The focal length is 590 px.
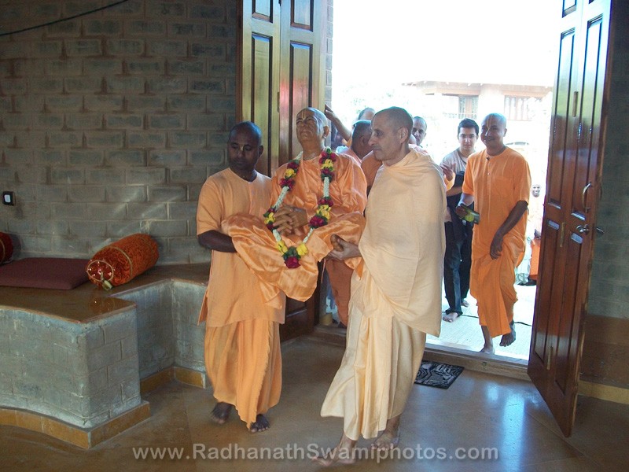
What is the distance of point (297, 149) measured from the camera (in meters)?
5.53

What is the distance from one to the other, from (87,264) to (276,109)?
2.05 meters

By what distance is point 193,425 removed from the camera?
160 inches

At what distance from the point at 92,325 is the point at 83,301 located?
1.35ft

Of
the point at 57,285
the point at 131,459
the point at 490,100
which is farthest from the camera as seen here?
the point at 490,100

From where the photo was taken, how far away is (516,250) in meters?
5.62

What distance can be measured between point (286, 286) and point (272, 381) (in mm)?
789

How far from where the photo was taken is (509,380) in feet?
16.1

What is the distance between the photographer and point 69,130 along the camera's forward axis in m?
5.13

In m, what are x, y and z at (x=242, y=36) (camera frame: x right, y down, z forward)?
(-0.56, -1.56, 4.59)

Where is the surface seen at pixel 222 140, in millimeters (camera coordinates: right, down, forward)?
(-837, -866, 5305)

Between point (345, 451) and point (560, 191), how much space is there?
8.00 ft

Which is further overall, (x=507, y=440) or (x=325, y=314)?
(x=325, y=314)

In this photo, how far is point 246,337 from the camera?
3977 millimetres

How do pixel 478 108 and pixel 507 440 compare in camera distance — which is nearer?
pixel 507 440

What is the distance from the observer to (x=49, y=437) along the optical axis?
389 centimetres

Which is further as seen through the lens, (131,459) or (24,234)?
(24,234)

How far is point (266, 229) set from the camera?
3.73 metres

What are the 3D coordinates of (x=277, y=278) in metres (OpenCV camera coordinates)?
(-0.23, 0.27, 3.75)

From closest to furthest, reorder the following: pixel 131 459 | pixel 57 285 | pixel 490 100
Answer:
1. pixel 131 459
2. pixel 57 285
3. pixel 490 100

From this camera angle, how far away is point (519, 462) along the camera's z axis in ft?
11.9

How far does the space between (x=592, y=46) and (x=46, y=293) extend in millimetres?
4143

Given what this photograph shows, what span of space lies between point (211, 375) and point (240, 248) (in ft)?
3.25
